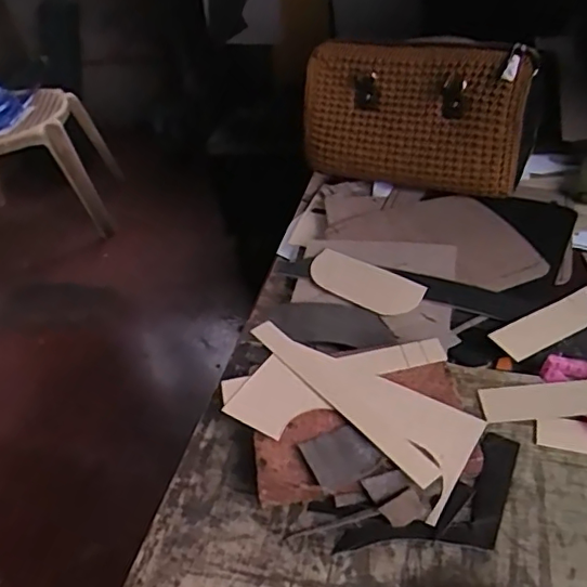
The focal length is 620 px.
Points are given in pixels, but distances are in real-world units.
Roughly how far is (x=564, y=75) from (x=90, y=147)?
7.628 feet

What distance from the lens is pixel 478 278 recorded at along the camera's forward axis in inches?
26.99

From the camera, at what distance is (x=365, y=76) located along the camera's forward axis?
0.844 m

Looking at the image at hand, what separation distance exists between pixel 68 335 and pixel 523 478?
1761 mm

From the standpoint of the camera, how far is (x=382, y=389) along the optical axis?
558 millimetres

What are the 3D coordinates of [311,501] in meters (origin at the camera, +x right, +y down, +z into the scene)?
(0.014, 0.168, 0.499)

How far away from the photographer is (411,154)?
2.755 ft

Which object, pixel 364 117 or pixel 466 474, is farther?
pixel 364 117

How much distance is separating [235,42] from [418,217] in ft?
4.431

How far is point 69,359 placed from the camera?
1958mm

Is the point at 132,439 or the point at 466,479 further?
the point at 132,439

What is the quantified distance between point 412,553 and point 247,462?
155 millimetres

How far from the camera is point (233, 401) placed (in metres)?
0.555

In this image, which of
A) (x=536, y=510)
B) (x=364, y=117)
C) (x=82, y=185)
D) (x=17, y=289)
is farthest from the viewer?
(x=82, y=185)

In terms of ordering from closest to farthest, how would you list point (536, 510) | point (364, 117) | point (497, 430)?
point (536, 510) → point (497, 430) → point (364, 117)

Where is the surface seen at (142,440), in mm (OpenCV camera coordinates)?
(-435, 423, 1781)

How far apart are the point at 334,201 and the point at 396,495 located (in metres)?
0.469

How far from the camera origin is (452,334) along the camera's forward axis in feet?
2.104

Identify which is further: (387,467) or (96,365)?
(96,365)

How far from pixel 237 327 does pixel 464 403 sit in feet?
4.756

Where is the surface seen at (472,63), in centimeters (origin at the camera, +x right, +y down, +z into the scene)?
(22.4, -28.7, 77.2)

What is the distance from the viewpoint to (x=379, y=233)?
0.761 m

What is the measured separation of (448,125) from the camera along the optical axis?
2.615 ft
